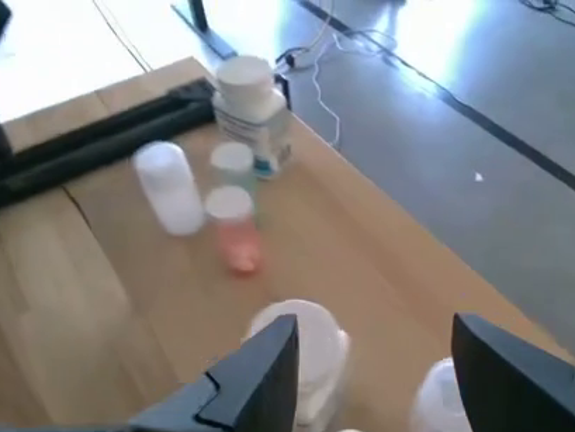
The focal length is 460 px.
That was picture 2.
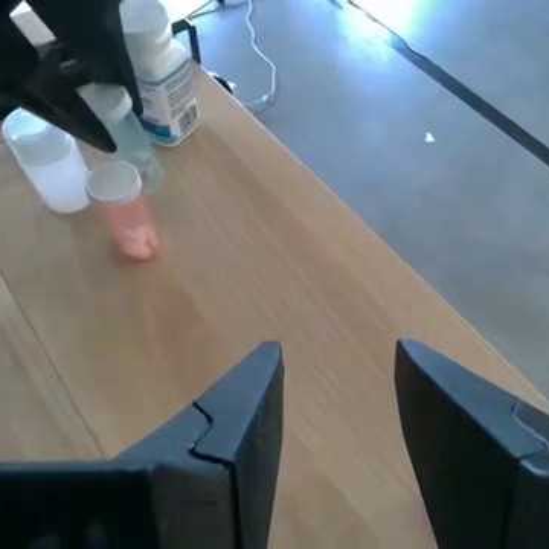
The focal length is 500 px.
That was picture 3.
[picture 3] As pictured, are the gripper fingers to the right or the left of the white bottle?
Right
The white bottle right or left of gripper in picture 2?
Left
